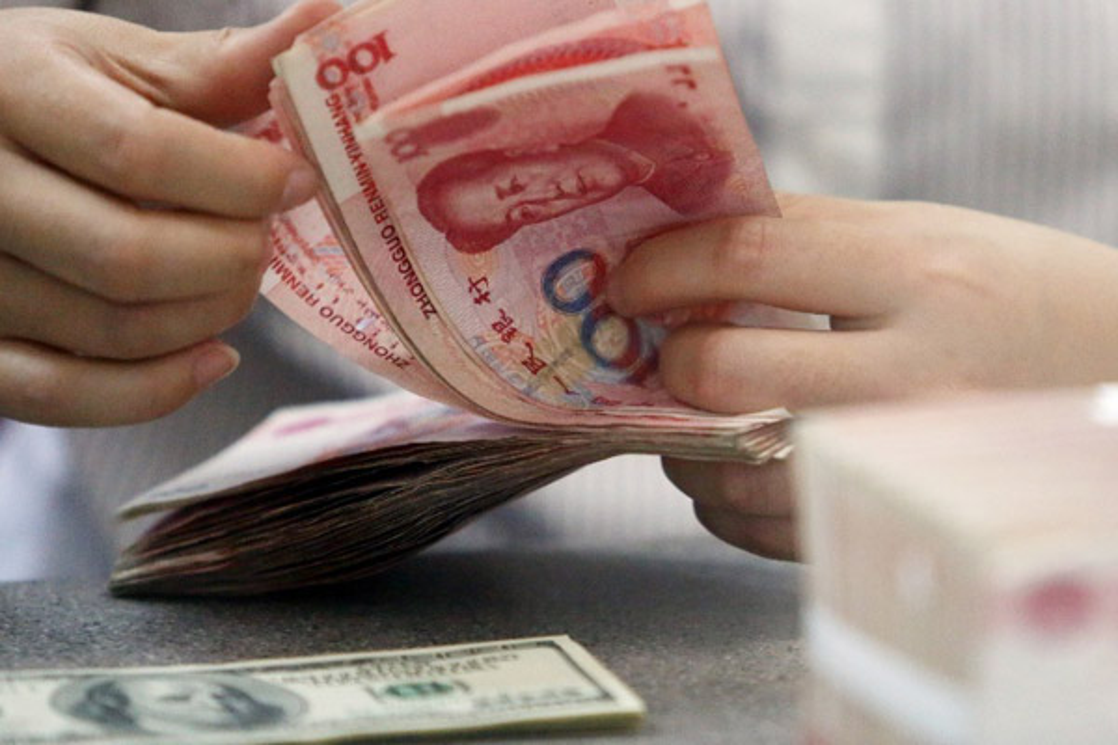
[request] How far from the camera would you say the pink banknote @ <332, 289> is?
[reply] 39.7 centimetres
